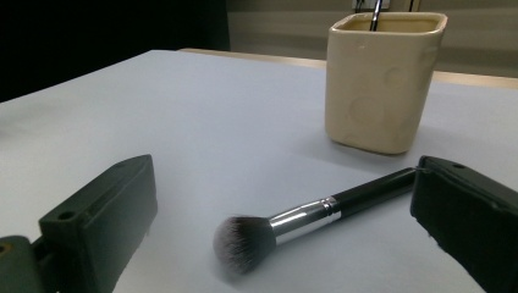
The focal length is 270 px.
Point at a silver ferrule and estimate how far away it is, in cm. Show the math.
Pixel: (303, 219)
Opposite edges: (299, 206), (310, 231)
Apparent size = √((310 − 299)² + (231 − 206)²) = 27 px
Actual size ≈ 1.8 cm
Distance from the camera = focal length × actual size ÷ apparent size = 270 × 1.8 ÷ 27 = 18.0 cm
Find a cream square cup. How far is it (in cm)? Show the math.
Pixel: (380, 60)
Opposite edges: (326, 76), (429, 85)
Apparent size = √((429 − 326)² + (85 − 76)²) = 103 px
Actual size ≈ 7.9 cm
Distance from the camera = focal length × actual size ÷ apparent size = 270 × 7.9 ÷ 103 = 20.7 cm
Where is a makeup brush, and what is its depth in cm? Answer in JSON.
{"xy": [248, 236], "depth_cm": 16.3}
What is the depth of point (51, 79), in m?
0.820
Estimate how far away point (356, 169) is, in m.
0.235
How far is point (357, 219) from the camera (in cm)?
19.1
